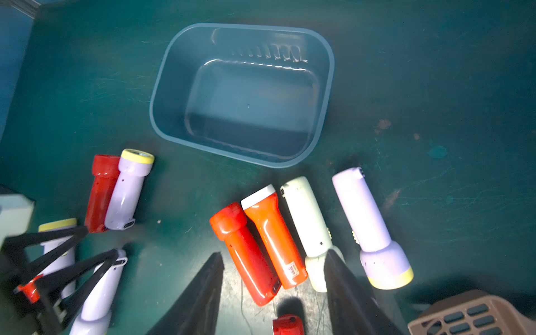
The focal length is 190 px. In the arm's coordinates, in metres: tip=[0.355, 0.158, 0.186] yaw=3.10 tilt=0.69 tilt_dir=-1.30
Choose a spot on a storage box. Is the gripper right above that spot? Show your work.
Storage box: at (243, 95)
Spot straight below the gripper: (299, 228)
Offset right in the image ≈ -0.090 m
Offset up in the image ≈ 0.190 m
Image right, in the arm's axes = (cos(yaw), sin(yaw)) = (cos(3.10), sin(3.10)) = (-0.999, 0.042)
Image up, in the arm's axes = (-sin(yaw), cos(yaw)) = (-0.042, -0.999)
Move = offset right · image right + offset up · image up = -0.090 · (-0.999, 0.042) + 0.190 · (-0.042, -0.999) = (0.082, -0.194) m
Target = tip + move = (0.355, 0.158) + (0.082, -0.194) = (0.437, -0.036) m
Length of the move = √(0.082² + (-0.194)²) = 0.211 m
Lined up (within 0.02 m)? 0.211 ≥ 0.02, so no
